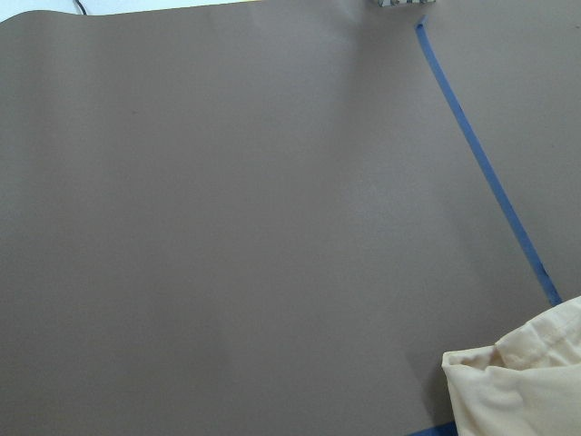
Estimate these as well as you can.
<question>Of the spot at column 206, row 284 and the spot at column 335, row 50, is the latter farther from the camera?</question>
<answer>Yes.</answer>
<question>Checking: how far is the spot at column 231, row 343 from the spot at column 335, row 50 (centimetres)? Digits only.</question>
<answer>28.3</answer>
<question>how far is the spot at column 206, row 284 from the spot at column 253, row 272 in real life
(in centimetres) Digits only.</question>
<answer>3.4</answer>
<question>Roughly how far is the spot at column 22, row 180 from the spot at column 56, row 22 in the actual scene (centimetres)? Digits only.</question>
<answer>16.3</answer>
<question>Which of the spot at column 22, row 180 or the spot at column 164, row 357 is the shorter distance from the camera?</question>
<answer>spot at column 164, row 357</answer>
<question>distance from camera to the spot at column 231, row 343 (centimetres)? Digits only.</question>
<answer>27.8</answer>
<question>Is distance camera to the spot at column 253, row 272 smaller than 73 centimeters?</question>
<answer>Yes.</answer>
